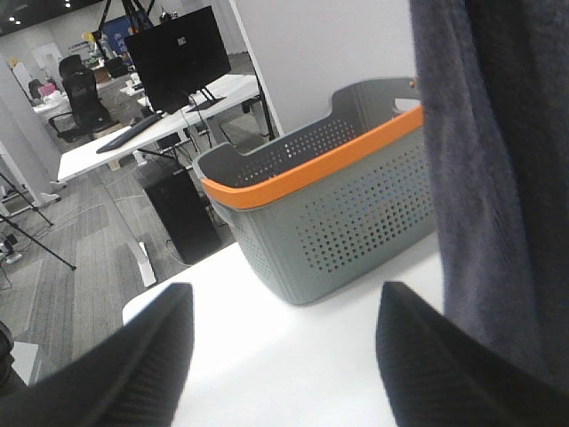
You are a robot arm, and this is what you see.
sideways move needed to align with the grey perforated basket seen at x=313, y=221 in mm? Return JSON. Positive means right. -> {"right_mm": 40}
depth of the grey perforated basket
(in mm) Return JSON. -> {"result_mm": 502}
